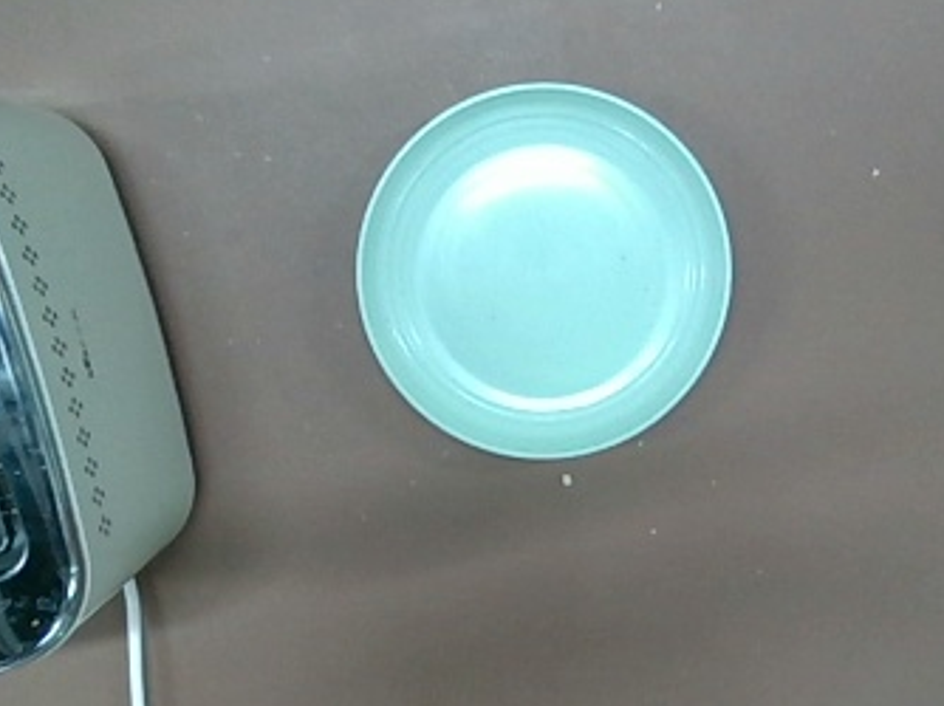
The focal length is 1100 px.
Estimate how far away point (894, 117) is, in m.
0.595
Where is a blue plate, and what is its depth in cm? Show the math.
Position in the image: (541, 252)
Edge pixels: (411, 403), (675, 139)
Apparent span = √((675 − 411)² + (403 − 139)²) = 373 px
Physical span ≈ 19.8 cm
Distance from the camera = focal length × physical span ÷ apparent span = 1100 × 19.8 ÷ 373 = 58.4 cm
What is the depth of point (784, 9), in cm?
58.5
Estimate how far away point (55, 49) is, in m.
0.581
